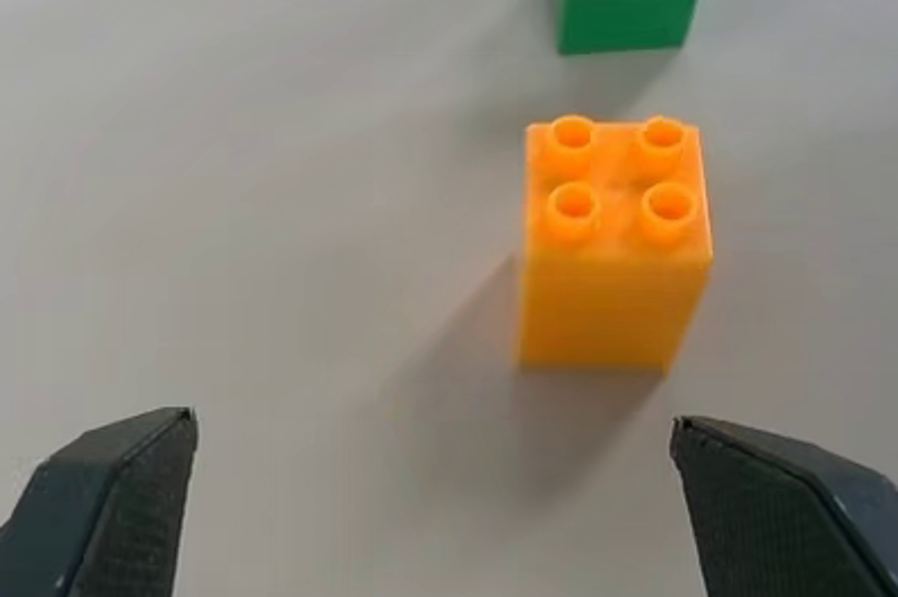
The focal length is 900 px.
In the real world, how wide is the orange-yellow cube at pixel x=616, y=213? 3.2cm
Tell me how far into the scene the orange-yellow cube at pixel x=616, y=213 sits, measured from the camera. 16.1cm
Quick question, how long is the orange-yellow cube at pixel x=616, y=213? 4.7cm
